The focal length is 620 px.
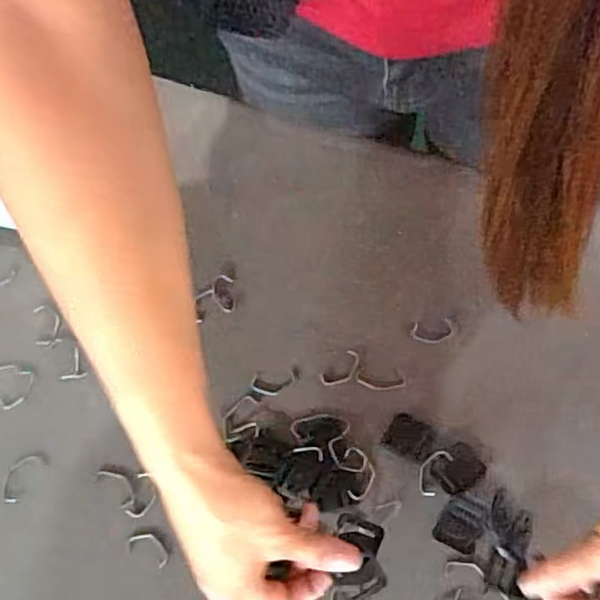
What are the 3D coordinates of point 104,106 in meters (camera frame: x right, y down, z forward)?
(-0.079, -0.079, 0.306)

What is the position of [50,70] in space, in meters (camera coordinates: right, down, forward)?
(-0.095, -0.088, 0.292)

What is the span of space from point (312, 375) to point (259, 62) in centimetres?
24.4

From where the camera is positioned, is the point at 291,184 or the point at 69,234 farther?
the point at 291,184

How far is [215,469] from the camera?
322 millimetres

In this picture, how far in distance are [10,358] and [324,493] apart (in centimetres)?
27.6

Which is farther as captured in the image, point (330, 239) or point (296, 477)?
point (330, 239)

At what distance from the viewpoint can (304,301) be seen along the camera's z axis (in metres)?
0.508

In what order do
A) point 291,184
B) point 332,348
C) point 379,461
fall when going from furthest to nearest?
point 291,184, point 332,348, point 379,461

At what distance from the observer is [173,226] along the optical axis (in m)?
0.331

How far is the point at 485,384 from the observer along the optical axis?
0.440 meters

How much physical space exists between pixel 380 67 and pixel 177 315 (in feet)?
0.761

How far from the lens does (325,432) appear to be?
0.447 m

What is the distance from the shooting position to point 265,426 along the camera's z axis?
18.16 inches

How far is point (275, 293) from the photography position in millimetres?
517

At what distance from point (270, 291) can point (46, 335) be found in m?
0.176

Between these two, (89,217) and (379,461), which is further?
(379,461)

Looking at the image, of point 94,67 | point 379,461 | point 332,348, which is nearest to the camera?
point 94,67

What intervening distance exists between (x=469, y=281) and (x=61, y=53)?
30.0 centimetres

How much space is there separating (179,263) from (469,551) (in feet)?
0.836

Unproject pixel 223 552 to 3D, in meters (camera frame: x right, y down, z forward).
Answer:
(-0.038, 0.134, 0.323)

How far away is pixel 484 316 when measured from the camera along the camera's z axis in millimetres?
462

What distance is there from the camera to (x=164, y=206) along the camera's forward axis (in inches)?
12.90
